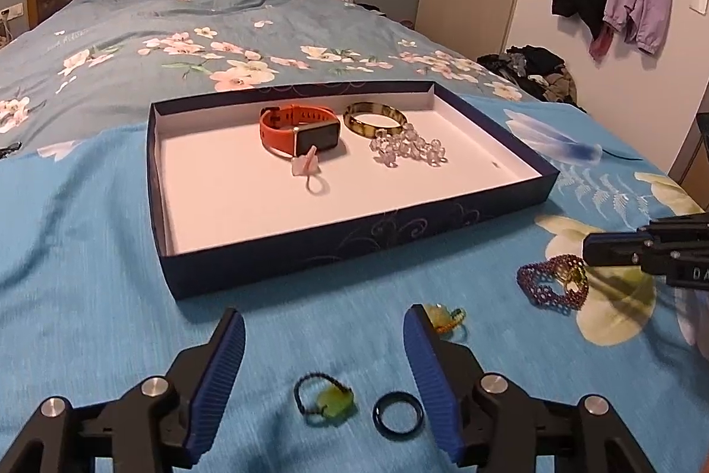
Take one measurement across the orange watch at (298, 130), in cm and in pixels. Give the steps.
Physical span ≈ 6.3 cm
Opposite edges: (260, 130), (340, 130)
Apparent span = 340 - 260 = 80 px
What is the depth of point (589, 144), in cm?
37.4
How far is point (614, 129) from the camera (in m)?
1.245
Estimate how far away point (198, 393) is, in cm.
7.6
